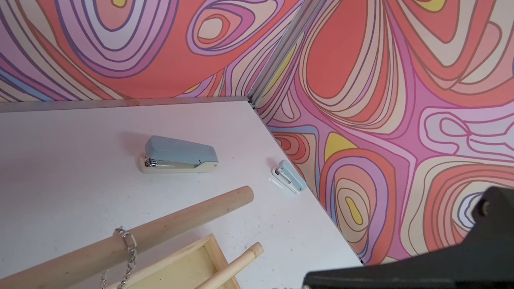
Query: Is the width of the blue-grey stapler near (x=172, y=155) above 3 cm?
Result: yes
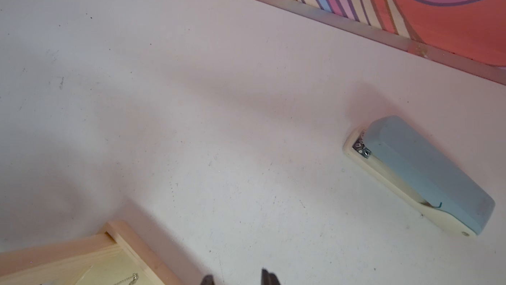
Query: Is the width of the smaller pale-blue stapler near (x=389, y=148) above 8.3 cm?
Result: no
